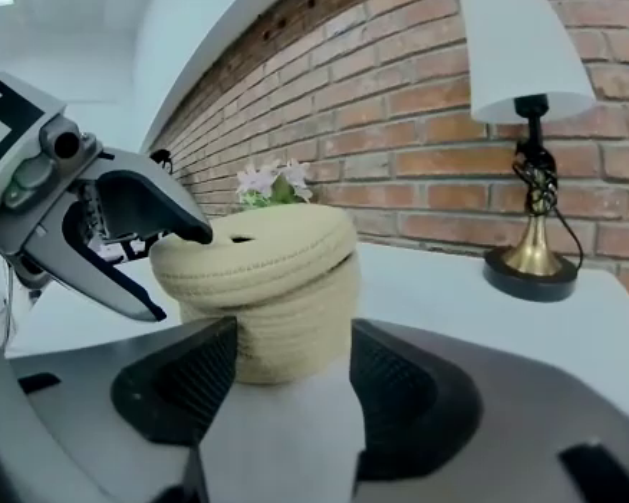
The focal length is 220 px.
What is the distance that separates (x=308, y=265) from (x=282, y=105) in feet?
1.950

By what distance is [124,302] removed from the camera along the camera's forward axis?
9.9cm

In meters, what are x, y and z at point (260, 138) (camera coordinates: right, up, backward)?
(-0.173, 0.369, -0.632)

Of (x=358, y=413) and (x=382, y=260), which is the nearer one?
(x=358, y=413)

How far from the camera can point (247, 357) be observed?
0.467ft

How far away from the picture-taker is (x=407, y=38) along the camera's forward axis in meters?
0.282

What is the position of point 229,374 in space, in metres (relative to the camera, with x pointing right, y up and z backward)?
(-0.041, -0.063, -0.099)

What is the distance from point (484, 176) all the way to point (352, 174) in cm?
26.3

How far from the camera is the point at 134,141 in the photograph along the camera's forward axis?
1826 millimetres

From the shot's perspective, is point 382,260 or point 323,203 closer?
point 382,260

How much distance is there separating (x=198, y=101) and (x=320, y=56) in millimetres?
827

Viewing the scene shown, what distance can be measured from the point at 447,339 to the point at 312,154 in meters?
0.528

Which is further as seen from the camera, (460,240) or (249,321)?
(460,240)

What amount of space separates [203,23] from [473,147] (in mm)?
894

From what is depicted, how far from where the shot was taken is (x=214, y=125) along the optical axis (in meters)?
0.805

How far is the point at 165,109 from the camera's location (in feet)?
3.209

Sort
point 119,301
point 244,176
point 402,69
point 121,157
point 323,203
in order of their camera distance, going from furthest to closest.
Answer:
point 323,203 > point 244,176 > point 402,69 > point 121,157 > point 119,301

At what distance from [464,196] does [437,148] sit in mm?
96

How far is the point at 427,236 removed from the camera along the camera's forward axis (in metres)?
0.403

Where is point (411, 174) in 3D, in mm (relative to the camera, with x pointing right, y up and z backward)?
(188, 141, -385)

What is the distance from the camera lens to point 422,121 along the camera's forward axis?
335 mm

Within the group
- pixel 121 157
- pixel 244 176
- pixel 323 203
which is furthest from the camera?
pixel 323 203

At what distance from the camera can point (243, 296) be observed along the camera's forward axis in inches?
4.58
